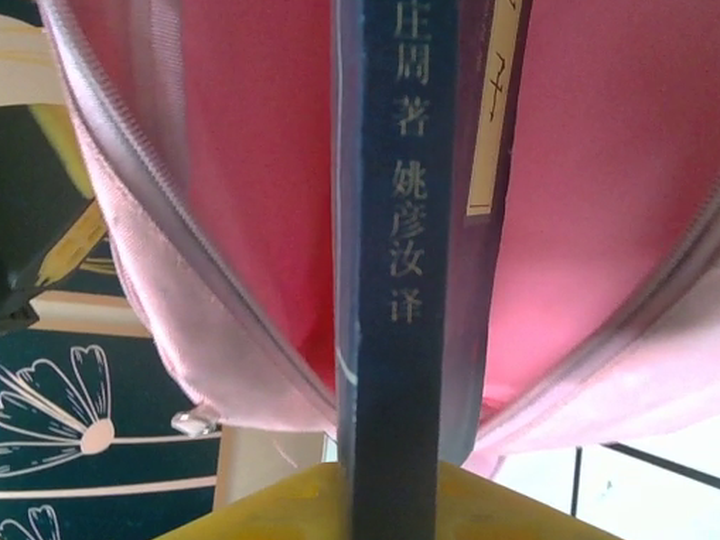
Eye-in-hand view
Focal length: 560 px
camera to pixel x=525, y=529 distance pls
about 0.067 meters
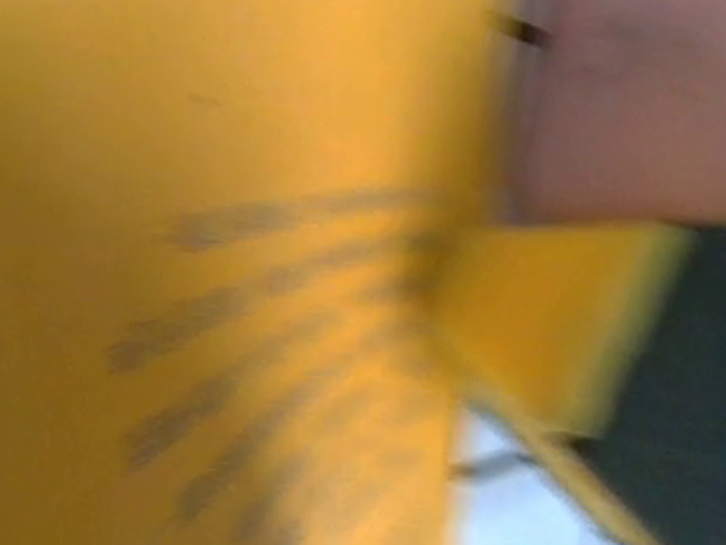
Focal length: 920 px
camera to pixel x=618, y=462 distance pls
about 0.132 meters
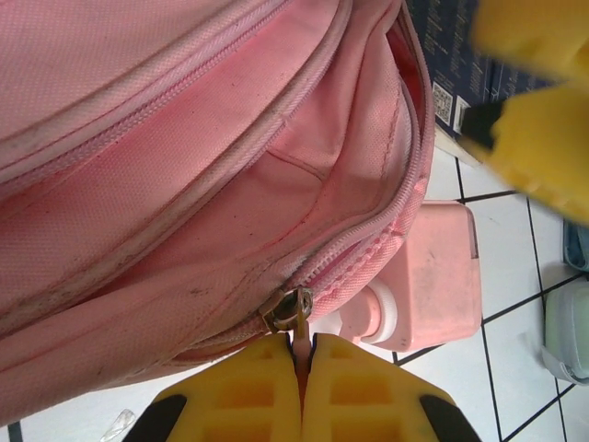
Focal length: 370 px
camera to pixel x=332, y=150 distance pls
about 0.138 meters
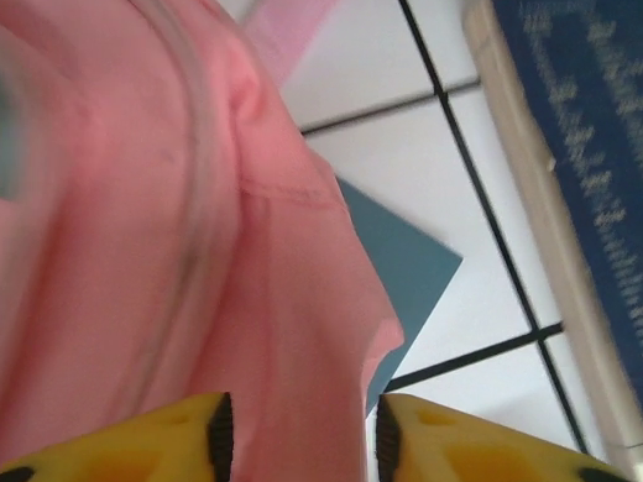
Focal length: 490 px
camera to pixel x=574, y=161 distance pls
about 0.177 meters
